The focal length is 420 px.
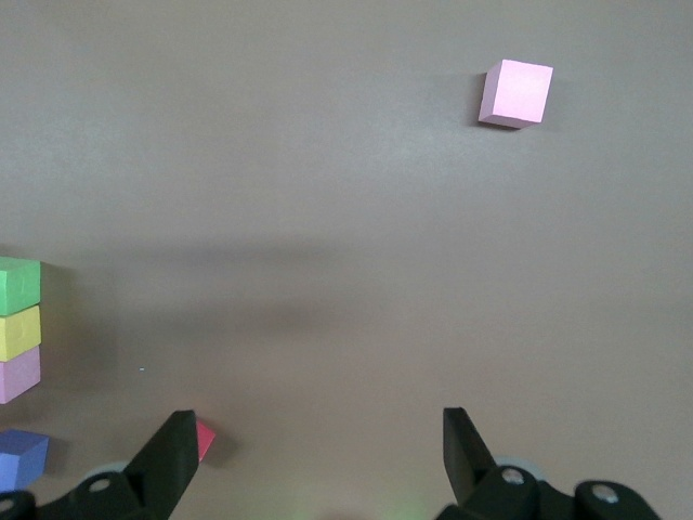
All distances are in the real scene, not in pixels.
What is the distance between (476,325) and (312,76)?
0.403 metres

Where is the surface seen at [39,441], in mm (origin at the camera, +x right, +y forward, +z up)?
(-465, 623, -270)

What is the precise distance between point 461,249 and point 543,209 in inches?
4.72

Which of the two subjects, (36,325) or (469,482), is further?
(36,325)

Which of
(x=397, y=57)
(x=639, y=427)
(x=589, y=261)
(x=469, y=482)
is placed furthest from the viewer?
(x=639, y=427)

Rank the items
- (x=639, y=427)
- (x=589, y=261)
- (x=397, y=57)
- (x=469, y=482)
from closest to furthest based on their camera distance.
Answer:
(x=469, y=482) → (x=397, y=57) → (x=589, y=261) → (x=639, y=427)

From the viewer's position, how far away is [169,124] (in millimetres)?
550

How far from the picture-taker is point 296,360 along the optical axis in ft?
1.988

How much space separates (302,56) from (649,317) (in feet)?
1.945

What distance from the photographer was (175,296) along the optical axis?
23.32 inches

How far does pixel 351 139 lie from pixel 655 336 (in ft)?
1.672

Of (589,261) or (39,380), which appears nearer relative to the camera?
(589,261)

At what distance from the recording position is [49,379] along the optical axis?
619 mm

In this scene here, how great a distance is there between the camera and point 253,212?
0.569m

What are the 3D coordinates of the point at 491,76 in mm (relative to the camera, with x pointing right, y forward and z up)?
(174, 512, 228)

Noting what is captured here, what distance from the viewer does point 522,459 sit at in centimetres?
62.8

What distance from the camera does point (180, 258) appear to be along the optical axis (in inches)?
22.92

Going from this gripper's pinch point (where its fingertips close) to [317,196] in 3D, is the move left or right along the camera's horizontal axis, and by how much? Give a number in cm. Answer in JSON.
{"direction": "left", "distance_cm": 3.1}

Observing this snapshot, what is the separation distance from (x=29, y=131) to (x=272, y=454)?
0.566 meters

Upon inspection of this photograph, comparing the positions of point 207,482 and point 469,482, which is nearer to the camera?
point 469,482

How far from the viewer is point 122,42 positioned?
0.534 metres

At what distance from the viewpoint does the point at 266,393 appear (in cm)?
61.6

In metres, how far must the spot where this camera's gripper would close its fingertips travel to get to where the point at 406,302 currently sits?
0.433

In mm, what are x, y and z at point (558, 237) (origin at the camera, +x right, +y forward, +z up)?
(284, 567, 33)

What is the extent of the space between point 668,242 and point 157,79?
0.716 metres

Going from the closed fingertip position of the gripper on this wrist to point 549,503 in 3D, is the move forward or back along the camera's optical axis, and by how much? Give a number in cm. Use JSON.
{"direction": "back", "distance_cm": 6.3}

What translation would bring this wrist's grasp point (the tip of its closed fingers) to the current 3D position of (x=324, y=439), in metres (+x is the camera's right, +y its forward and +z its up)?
(-0.027, 0.464, -0.207)
